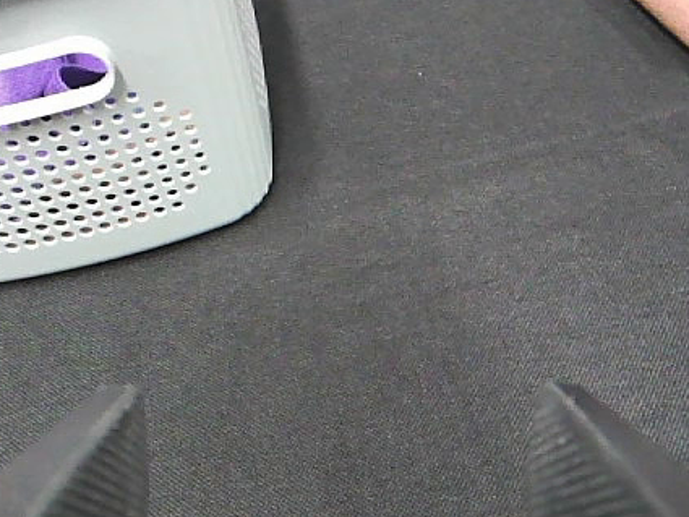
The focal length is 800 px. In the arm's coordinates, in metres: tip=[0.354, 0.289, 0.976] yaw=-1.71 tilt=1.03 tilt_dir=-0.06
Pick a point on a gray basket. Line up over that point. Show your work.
Gray basket: at (64, 170)
Where the gripper would land: below the image
Gap right in the image ≈ -0.154 m
Gap up in the image ≈ 0.222 m
Image right, in the arm's axes = (cos(yaw), sin(yaw)) = (cos(-1.71), sin(-1.71)) = (-0.139, -0.990)
Image up, in the arm's axes = (-sin(yaw), cos(yaw)) = (0.990, -0.139)
Move = gap right * image right + gap up * image up = -0.154 * (-0.139, -0.990) + 0.222 * (0.990, -0.139) = (0.241, 0.122) m
New position = tip + move = (0.354, 0.289) + (0.241, 0.122) = (0.595, 0.411) m
Length of the move = sqrt(0.241^2 + 0.122^2) = 0.270 m
Lined up to begin with (within 0.02 m)? 0.270 >= 0.02, so no
